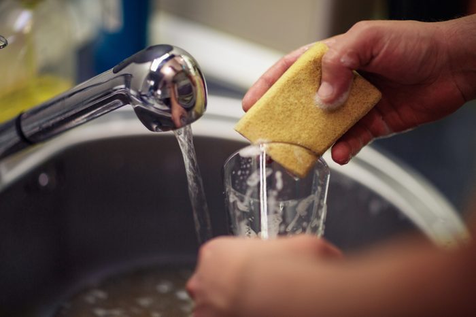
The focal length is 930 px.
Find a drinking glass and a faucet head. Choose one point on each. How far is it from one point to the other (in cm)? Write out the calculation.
Drinking glass: at (273, 194), depth ≈ 71.1 cm
Faucet head: at (164, 87), depth ≈ 60.6 cm
Gap in the image plane ≈ 10.6 cm
Depth gap = 71.1 - 60.6 = 10.5 cm
Total distance = √(gap in the image plane² + depth gap²) = √(10.6² + 10.5²) = 14.9 cm
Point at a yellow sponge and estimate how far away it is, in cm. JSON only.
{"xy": [302, 111], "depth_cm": 71.0}
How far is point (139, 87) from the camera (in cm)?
60.9
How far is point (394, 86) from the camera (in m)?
0.791
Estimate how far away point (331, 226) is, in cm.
87.2
